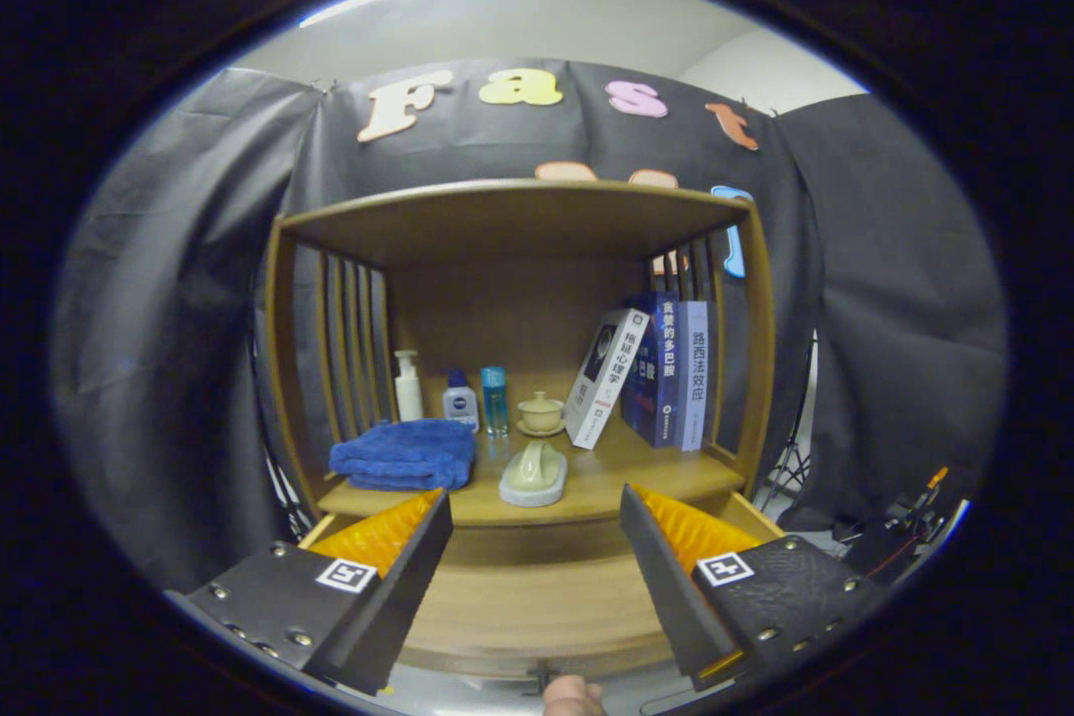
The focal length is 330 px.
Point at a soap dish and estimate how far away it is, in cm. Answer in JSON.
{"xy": [533, 474], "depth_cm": 34.9}
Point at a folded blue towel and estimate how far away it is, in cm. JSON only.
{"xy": [404, 455], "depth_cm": 36.2}
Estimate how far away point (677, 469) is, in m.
0.395
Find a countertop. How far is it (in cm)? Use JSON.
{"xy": [610, 476], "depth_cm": 40.1}
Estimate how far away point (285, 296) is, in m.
0.278
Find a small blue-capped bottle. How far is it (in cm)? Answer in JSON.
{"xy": [460, 401], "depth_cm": 57.4}
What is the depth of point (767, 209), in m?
0.658
